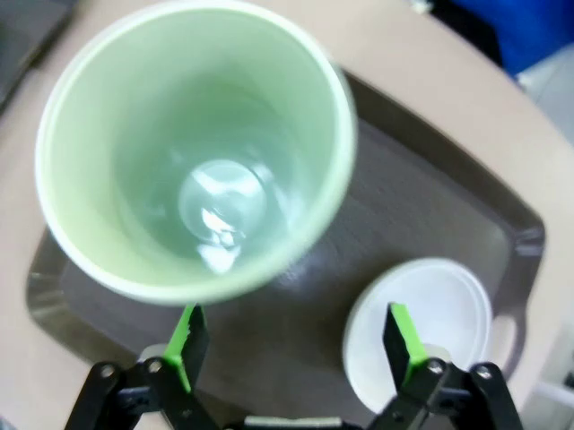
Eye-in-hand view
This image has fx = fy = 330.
**I'm trying to figure out if the surface at (80, 345) or the surface at (387, 13) is closer to the camera. Which?**
the surface at (80, 345)

**Has the surface at (247, 197) got more than 30 centimetres of space between it and the camera? Return a boolean.**
false

**Camera-to-surface at (85, 327) range? Round it. Write numbers in words.**
twenty-one centimetres

**How far is the surface at (253, 296) from me, looking through this camera? Round it. Write numbers in words.**
twenty-three centimetres

**Are the camera and the surface at (462, 362) more than 9 centimetres apart? Return a boolean.**
true

